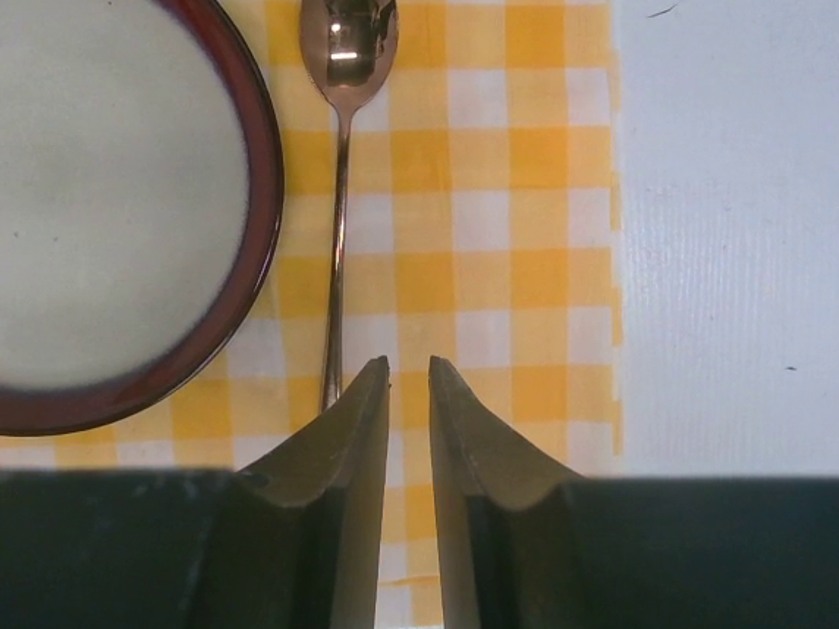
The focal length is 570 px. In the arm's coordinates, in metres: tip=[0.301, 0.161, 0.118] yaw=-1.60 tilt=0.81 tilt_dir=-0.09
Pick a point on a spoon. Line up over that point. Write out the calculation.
Spoon: at (348, 18)
Going straight down, the gripper lands at: (396, 328)
Offset right in the picture ≈ -0.017 m
Offset up in the picture ≈ 0.120 m
Picture right, in the arm's axes = (cos(yaw), sin(yaw)) = (cos(-1.60), sin(-1.60)) = (-0.029, -1.000)
Picture up, in the arm's axes = (-sin(yaw), cos(yaw)) = (1.000, -0.029)
Move = offset right · picture right + offset up · picture up = -0.017 · (-0.029, -1.000) + 0.120 · (1.000, -0.029) = (0.120, 0.014) m
Goal = tip + move = (0.301, 0.161) + (0.120, 0.014) = (0.421, 0.175) m
Length of the move = √(0.120² + 0.014²) = 0.121 m
Lined up to begin with (within 0.02 m)? 0.121 ≥ 0.02, so no
